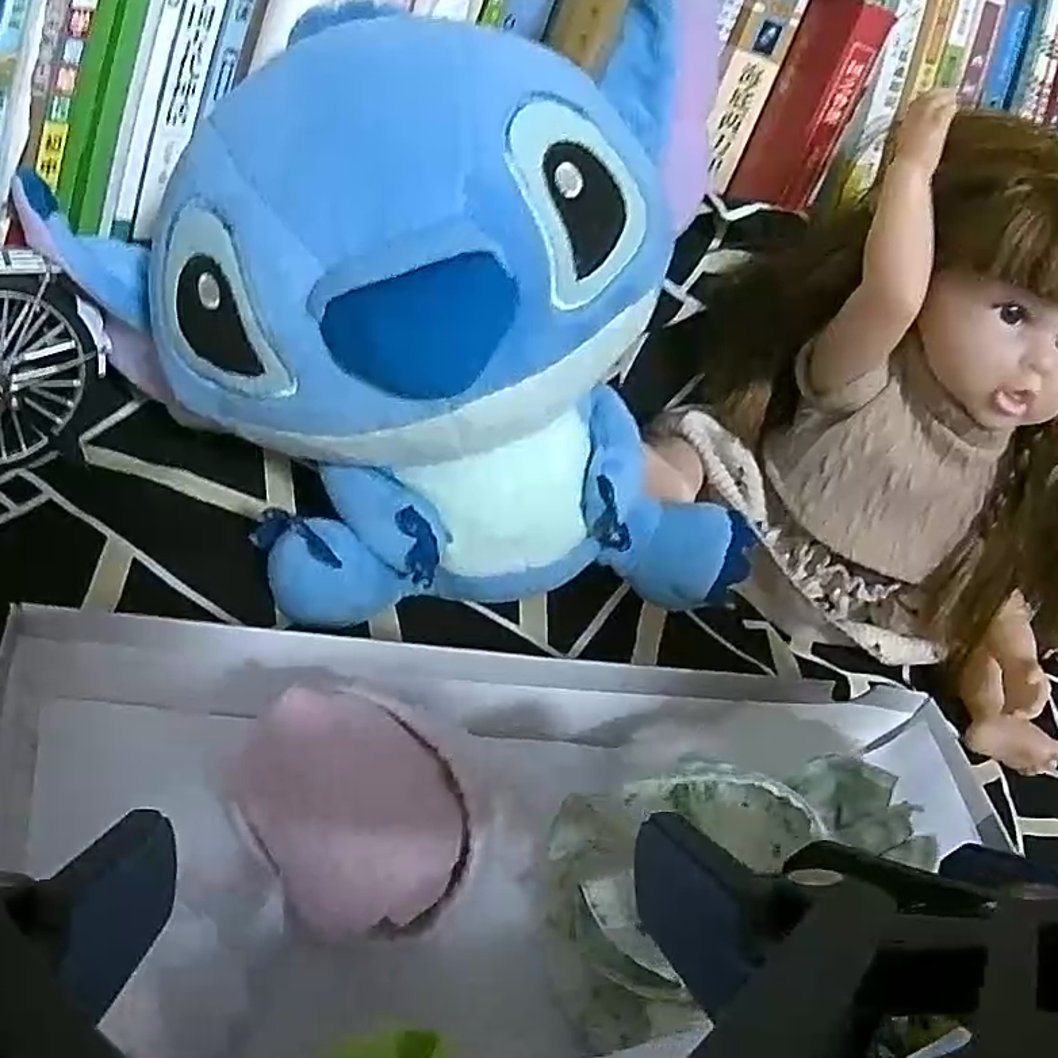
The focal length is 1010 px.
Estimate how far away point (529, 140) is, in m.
0.226
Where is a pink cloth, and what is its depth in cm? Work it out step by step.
Location: (349, 813)
Opposite edges: (284, 690), (421, 931)
Apparent size = sqrt((421 - 284)**2 + (931 - 690)**2) = 277 px
Physical size ~ 5.9 cm
Distance from the camera = focal length * physical size / apparent size = 1010 * 5.9 / 277 = 21.5 cm
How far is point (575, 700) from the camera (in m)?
0.282
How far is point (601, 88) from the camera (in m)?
0.276
